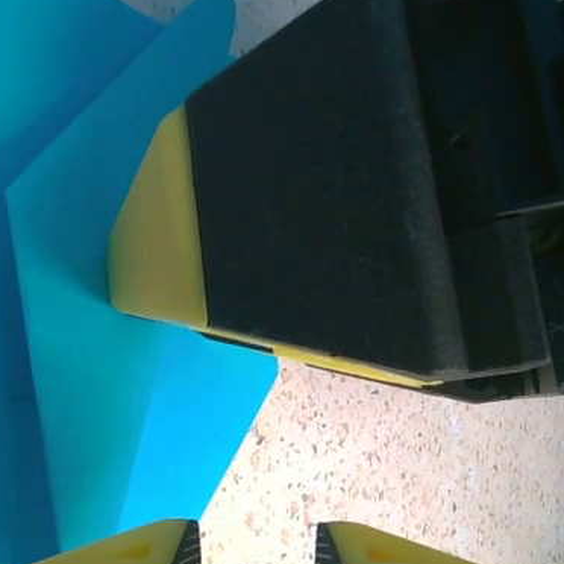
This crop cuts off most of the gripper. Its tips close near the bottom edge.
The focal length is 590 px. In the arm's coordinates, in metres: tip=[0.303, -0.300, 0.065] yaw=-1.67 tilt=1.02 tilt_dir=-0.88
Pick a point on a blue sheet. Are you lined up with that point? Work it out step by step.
Blue sheet: pixel (106, 419)
Going straight down, the gripper lands at: (79, 517)
Gap right in the image: about 0.006 m
Gap up in the image: about 0.022 m
Image right, in the arm's axes = (cos(yaw), sin(yaw)) = (cos(-1.67), sin(-1.67)) = (-0.099, -0.995)
Image up, in the arm's axes = (-sin(yaw), cos(yaw)) = (0.995, -0.099)
Move = gap right * image right + gap up * image up = 0.006 * (-0.099, -0.995) + 0.022 * (0.995, -0.099) = (0.021, -0.008) m
Goal = tip + move = (0.303, -0.300) + (0.021, -0.008) = (0.324, -0.308) m
Length of the move = sqrt(0.021^2 + (-0.008)^2) = 0.022 m
Lined up (within 0.02 m)? 0.022 >= 0.02, so no
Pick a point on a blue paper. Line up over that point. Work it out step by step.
Blue paper: pixel (46, 40)
Going straight down, the gripper lands at: (79, 517)
Gap right in the image: about -0.017 m
Gap up in the image: about 0.106 m
Image right, in the arm's axes = (cos(yaw), sin(yaw)) = (cos(-1.67), sin(-1.67)) = (-0.099, -0.995)
Image up, in the arm's axes = (-sin(yaw), cos(yaw)) = (0.995, -0.099)
Move = gap right * image right + gap up * image up = -0.017 * (-0.099, -0.995) + 0.106 * (0.995, -0.099) = (0.107, 0.006) m
Goal = tip + move = (0.303, -0.300) + (0.107, 0.006) = (0.410, -0.294) m
Length of the move = sqrt(0.107^2 + 0.006^2) = 0.107 m
Already lined up (within 0.02 m)? 0.107 >= 0.02, so no
